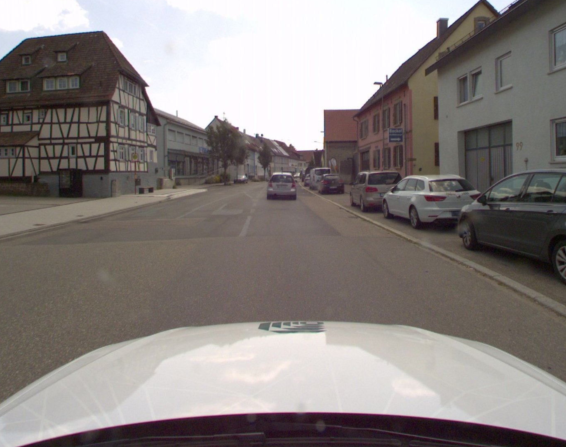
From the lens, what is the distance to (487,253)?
732 cm

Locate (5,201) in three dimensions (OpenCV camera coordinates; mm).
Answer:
(-15211, -1266, 22018)

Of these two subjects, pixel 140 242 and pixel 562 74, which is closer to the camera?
pixel 140 242

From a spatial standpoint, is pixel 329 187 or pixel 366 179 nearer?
pixel 366 179

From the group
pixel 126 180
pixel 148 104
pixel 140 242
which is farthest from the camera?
pixel 148 104

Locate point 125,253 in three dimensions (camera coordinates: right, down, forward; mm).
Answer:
(-3011, 541, 7785)

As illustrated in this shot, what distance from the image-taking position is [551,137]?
1279 centimetres

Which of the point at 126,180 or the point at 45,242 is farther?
the point at 126,180

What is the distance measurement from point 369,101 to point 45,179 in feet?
91.4

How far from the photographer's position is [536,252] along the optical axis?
235 inches

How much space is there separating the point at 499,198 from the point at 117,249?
7.39m

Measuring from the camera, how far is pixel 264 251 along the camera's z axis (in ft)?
25.3

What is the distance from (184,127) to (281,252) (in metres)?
49.6

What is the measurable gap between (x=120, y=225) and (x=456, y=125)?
15.9 metres

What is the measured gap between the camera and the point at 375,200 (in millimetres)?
15402

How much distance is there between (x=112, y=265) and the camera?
6.80 meters

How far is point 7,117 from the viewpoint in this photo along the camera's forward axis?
27897 millimetres

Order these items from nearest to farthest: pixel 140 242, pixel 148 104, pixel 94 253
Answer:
1. pixel 94 253
2. pixel 140 242
3. pixel 148 104

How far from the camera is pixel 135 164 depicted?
2974 centimetres

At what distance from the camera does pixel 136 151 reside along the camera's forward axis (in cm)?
3140

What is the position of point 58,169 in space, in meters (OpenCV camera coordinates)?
(-15.67, -3.80, 27.76)

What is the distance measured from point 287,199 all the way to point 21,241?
1492cm

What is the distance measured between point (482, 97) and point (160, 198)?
20106 mm
